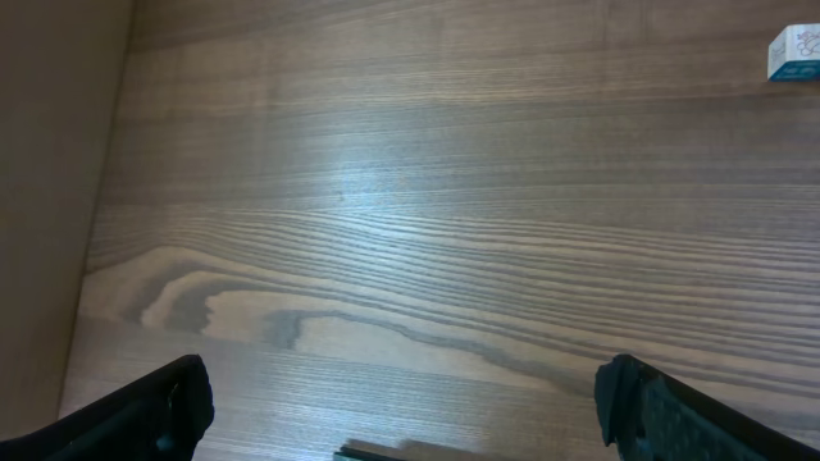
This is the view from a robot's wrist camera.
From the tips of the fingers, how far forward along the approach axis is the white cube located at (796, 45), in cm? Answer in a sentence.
The fingertips would draw even with the white cube located at (796, 45) after a forward move of 28.4 centimeters.
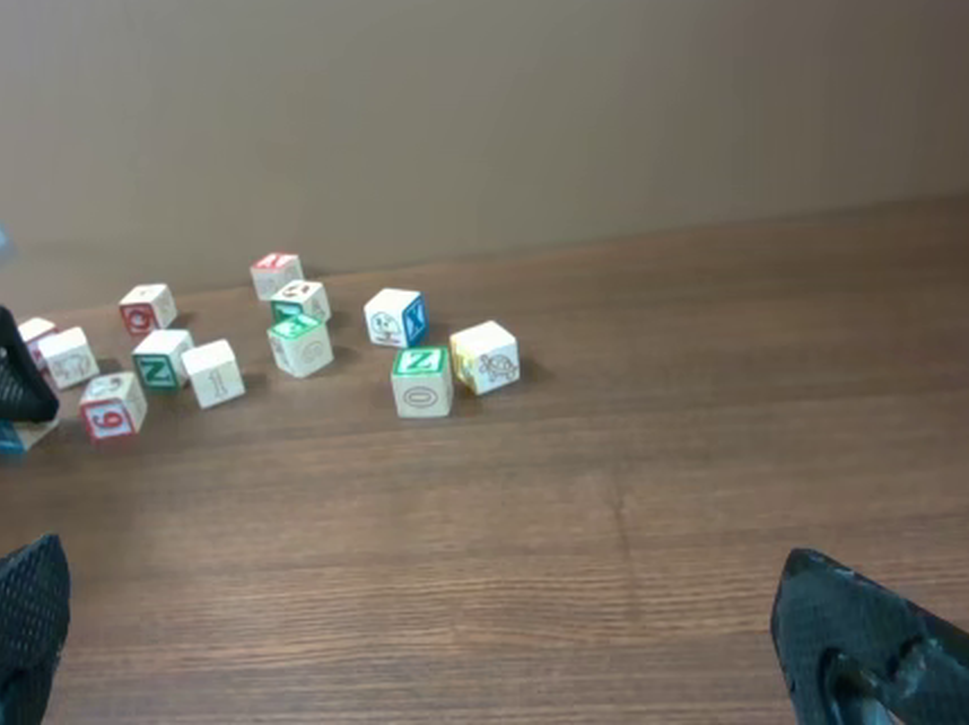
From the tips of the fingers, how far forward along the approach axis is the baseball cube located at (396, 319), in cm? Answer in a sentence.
The fingertips would draw even with the baseball cube located at (396, 319) after a forward move of 38.2 centimeters.
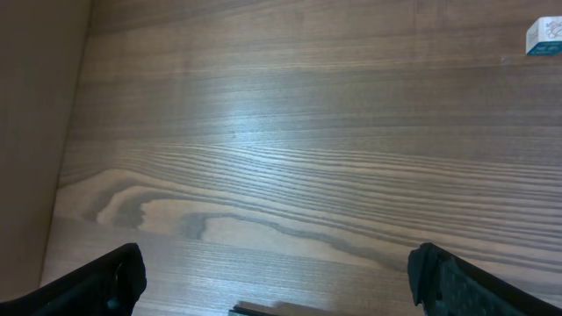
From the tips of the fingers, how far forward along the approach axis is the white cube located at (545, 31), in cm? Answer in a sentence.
The fingertips would draw even with the white cube located at (545, 31) after a forward move of 28.4 centimeters.
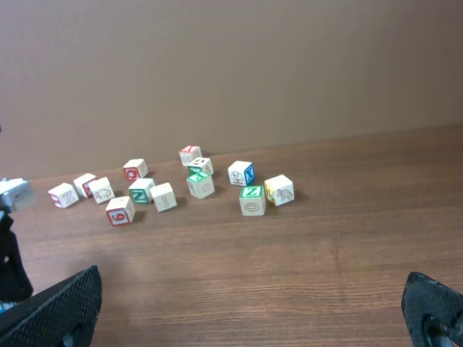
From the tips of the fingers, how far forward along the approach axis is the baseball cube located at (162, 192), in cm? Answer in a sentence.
The fingertips would draw even with the baseball cube located at (162, 192) after a forward move of 34.5 centimeters.
